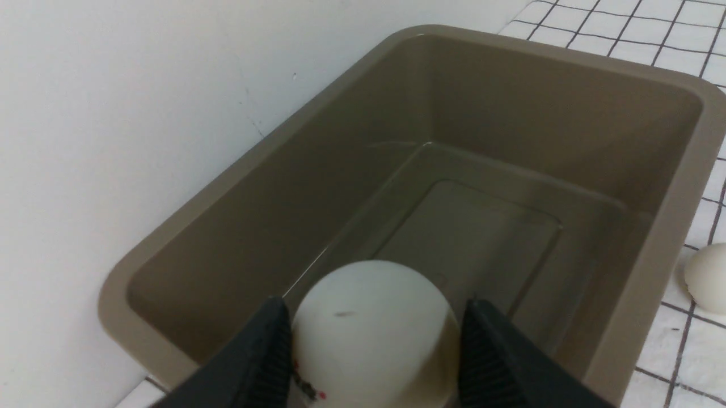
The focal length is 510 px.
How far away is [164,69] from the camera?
0.250 meters

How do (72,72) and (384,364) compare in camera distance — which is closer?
(384,364)

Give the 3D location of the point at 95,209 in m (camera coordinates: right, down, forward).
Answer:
(-0.130, -0.001, 0.248)

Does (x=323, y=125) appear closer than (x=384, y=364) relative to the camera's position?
No

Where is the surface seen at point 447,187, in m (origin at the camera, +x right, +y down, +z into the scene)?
(0.066, -0.019, 0.411)

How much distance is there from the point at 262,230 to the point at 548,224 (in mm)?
202

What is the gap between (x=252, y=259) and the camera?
1.016 feet

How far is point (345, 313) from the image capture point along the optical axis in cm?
10.4

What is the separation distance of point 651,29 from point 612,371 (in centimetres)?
50.1

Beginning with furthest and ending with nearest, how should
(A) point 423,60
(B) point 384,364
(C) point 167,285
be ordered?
1. (A) point 423,60
2. (C) point 167,285
3. (B) point 384,364

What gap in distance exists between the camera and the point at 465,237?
36.9cm

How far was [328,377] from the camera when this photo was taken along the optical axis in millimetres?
99

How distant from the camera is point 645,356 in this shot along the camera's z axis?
29.3 centimetres

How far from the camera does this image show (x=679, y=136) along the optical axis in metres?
0.322

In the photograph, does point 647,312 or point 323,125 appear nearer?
point 647,312

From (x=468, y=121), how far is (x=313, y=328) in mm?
340

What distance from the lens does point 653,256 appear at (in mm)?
233

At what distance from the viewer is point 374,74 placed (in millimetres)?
365

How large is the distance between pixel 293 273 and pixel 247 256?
0.161ft

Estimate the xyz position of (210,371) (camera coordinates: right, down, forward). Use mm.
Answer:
(-26, 27, 85)

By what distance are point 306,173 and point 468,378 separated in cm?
23.4

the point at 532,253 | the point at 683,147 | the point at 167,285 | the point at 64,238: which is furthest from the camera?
the point at 532,253

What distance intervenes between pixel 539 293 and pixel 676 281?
86 millimetres
